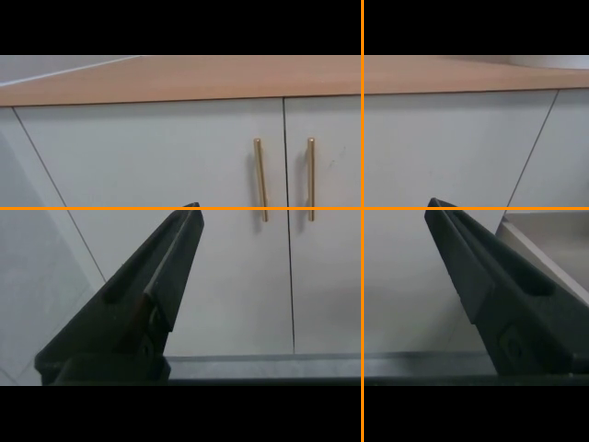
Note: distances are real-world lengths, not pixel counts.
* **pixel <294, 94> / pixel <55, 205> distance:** 44.5 cm
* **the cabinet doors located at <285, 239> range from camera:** 55.1 cm
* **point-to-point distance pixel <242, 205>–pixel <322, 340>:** 41.7 cm
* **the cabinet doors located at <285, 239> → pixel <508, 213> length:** 39.8 cm
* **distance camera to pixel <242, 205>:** 50.9 cm
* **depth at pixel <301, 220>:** 52.7 cm
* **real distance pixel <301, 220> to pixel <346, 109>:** 19.7 cm
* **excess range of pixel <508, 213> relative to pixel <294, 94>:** 12.5 cm
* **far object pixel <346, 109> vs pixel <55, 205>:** Pixel <55, 205>
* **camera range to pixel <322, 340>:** 73.3 cm
